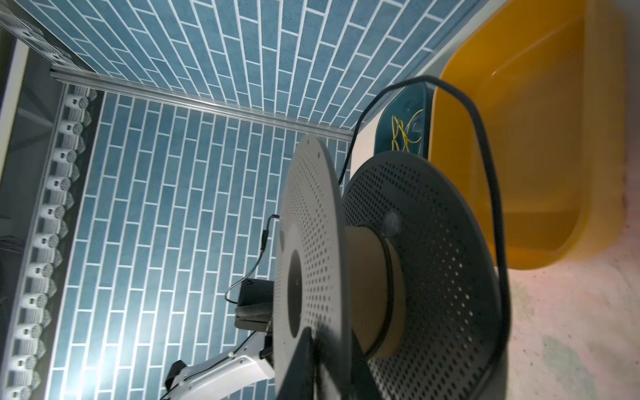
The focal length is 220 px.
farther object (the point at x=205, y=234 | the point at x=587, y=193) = The point at x=205, y=234.
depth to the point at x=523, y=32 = 0.24 m.
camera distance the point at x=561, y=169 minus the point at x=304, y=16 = -0.21 m.
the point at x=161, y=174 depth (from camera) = 0.74 m.
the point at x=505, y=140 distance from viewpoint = 0.27 m.
